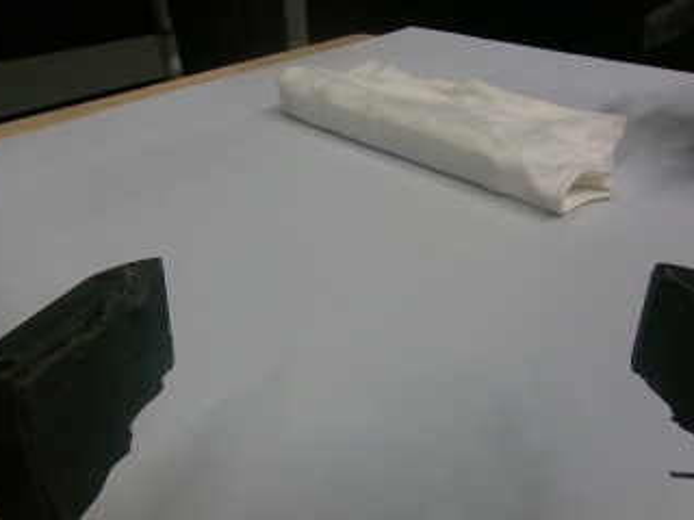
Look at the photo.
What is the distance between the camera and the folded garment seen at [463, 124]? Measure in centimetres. ~31.1 cm
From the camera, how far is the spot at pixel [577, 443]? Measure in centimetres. ~15.5 cm
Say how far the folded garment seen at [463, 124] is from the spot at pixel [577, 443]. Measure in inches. ~8.6 in
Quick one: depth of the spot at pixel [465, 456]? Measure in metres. ~0.152 m
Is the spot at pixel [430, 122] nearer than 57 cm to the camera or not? yes
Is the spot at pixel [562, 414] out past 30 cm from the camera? no
